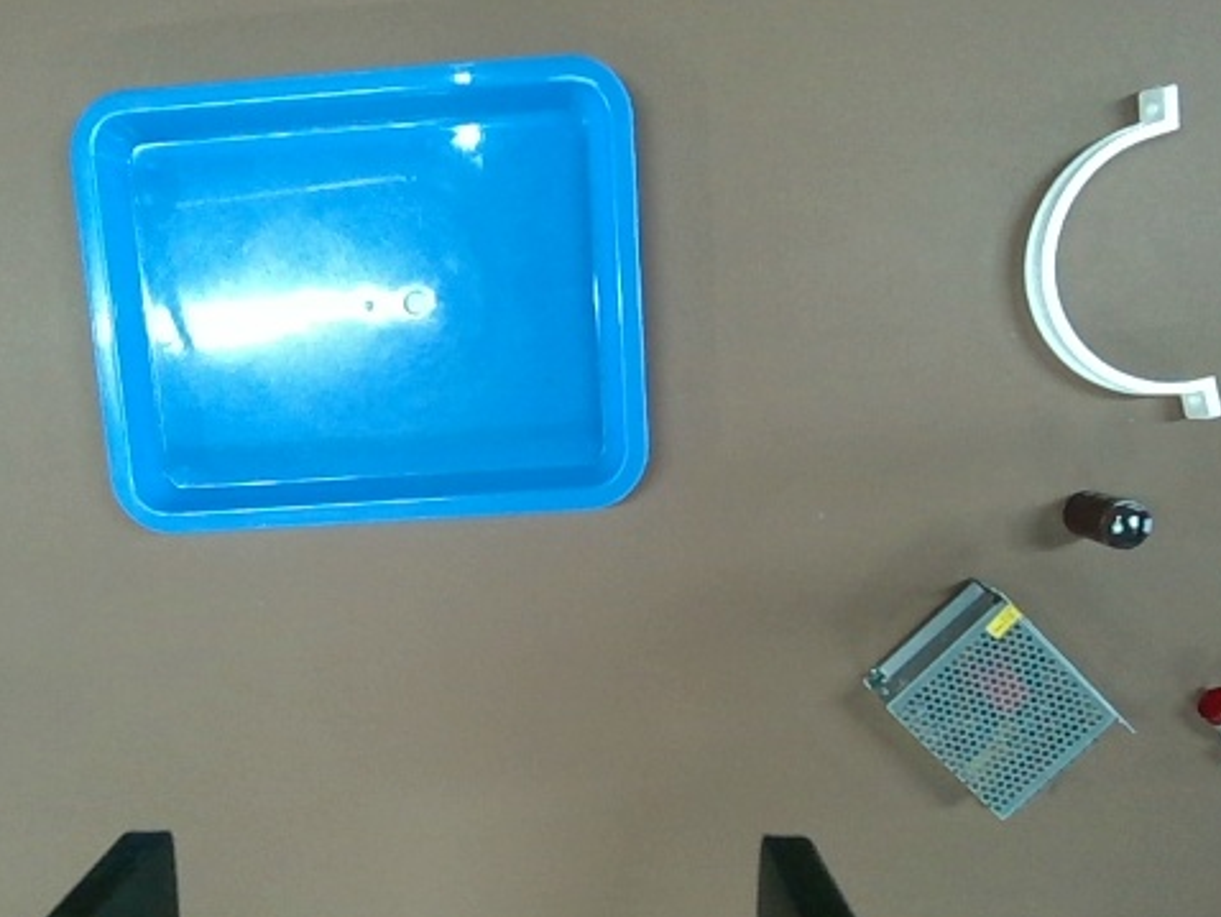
Query: For a 0.6 m opening, is the blue tray narrow enough?
Result: yes
Query: How far from the camera would you say the capacitor is? Reply in plain English.
Result: 0.582 m from the camera.
Query: Where along the depth axis is the blue tray, counting from the camera? Reply in plain English.
Result: Roughly 0.617 m from the viewpoint.
